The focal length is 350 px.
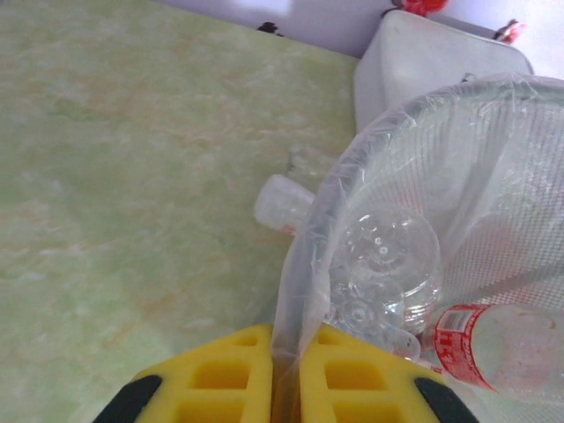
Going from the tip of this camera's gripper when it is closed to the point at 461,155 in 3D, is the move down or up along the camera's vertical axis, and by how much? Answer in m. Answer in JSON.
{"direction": "up", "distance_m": 0.057}

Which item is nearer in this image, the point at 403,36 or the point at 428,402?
the point at 428,402

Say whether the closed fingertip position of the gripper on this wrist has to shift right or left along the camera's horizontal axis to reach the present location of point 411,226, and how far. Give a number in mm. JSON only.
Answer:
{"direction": "right", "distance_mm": 72}

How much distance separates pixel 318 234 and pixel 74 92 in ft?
1.397

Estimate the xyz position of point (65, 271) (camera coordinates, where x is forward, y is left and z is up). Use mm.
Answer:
(326, 206, -58)

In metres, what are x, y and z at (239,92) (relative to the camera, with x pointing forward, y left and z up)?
(0.469, 0.058, 0.162)

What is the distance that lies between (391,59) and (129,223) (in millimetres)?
371

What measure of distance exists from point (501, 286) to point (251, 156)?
0.307 m

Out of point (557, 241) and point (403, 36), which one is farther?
point (403, 36)

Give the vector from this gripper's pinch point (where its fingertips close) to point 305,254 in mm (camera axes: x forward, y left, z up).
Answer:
(-3, -5, 18)

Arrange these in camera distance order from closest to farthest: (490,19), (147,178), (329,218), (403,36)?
(329,218)
(147,178)
(403,36)
(490,19)

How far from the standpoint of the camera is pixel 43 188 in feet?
1.153

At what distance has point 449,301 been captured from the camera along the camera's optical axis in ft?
0.726

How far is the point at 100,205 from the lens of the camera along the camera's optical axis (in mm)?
360

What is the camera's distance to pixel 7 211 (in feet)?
1.095

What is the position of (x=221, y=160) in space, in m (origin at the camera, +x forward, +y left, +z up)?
(0.419, 0.073, 0.061)

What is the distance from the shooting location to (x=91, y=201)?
35.9 cm

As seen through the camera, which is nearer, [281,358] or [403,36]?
[281,358]

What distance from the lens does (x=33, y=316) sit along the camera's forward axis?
306mm

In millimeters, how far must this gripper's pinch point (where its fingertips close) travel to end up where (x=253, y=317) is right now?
274

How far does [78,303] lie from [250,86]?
336 mm

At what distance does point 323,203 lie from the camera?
4.05 inches

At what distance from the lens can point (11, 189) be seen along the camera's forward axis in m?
0.343

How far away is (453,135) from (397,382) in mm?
130

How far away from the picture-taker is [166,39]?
472mm

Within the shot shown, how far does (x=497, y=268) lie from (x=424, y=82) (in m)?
0.315

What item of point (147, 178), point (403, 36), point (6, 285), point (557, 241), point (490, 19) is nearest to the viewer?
point (557, 241)
